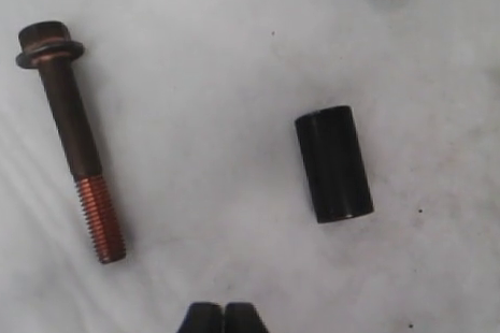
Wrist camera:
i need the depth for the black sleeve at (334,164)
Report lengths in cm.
16.1 centimeters
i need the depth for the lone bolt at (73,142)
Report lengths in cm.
16.1 centimeters
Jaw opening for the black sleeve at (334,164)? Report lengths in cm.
1.7 centimeters
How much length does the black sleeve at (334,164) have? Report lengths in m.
0.034 meters
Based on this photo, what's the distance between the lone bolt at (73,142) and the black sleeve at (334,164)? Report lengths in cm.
8.0 centimeters
